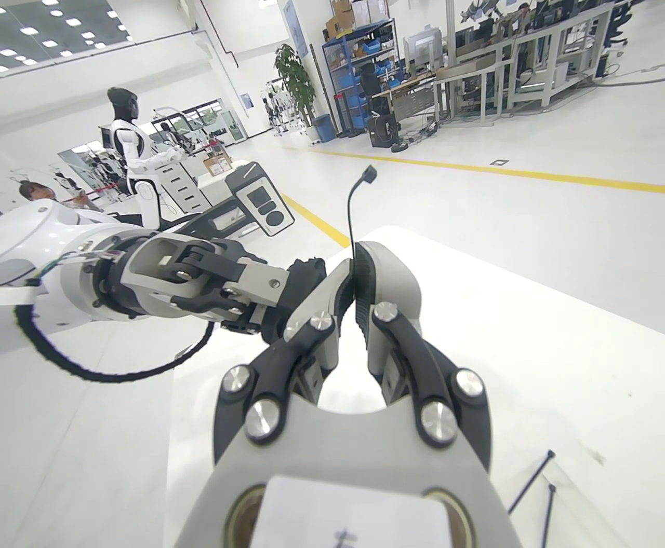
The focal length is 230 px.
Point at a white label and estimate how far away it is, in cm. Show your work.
Pixel: (301, 512)
Edges: (260, 511), (446, 511)
Size in pixels = 446 - 260 = 186 px
Real size ≈ 3.5 cm
Distance from the camera = focal length * real size / size in pixels = 230 * 3.5 / 186 = 4.3 cm
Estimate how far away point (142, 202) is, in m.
2.29
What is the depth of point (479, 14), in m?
2.80
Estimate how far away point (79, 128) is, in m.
4.51
